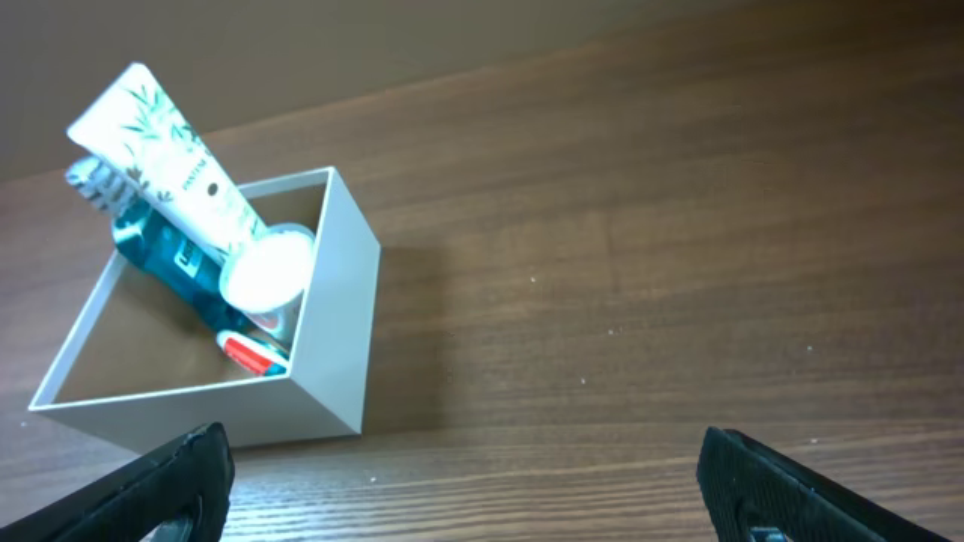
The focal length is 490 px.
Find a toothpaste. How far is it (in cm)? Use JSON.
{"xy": [131, 128], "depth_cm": 31.1}
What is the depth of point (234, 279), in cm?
36.9
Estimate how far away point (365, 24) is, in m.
0.58
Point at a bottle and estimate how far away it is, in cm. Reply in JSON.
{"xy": [155, 247], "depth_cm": 35.6}
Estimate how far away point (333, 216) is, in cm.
37.2
